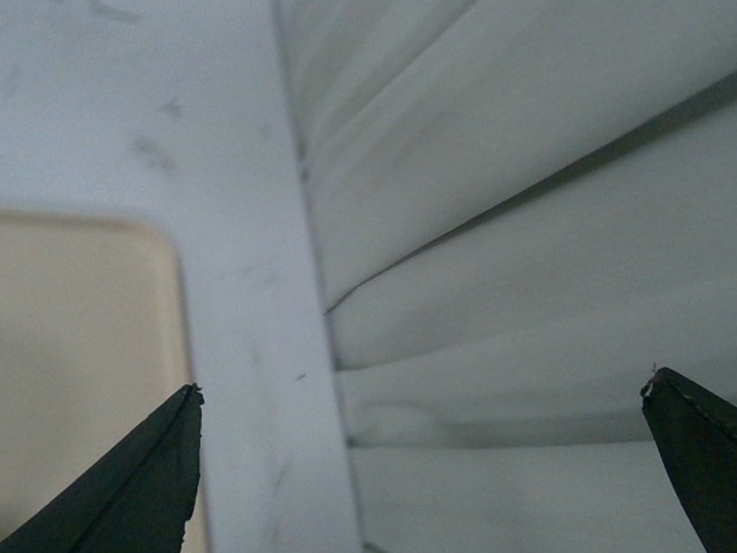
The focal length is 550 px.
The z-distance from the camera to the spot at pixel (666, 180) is 22.2 centimetres.
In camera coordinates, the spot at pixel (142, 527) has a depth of 7.8 centimetres.
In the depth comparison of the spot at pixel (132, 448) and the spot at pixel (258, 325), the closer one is the spot at pixel (132, 448).
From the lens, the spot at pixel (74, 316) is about 32.2 centimetres away.
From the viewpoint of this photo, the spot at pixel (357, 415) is 39.5 centimetres away.
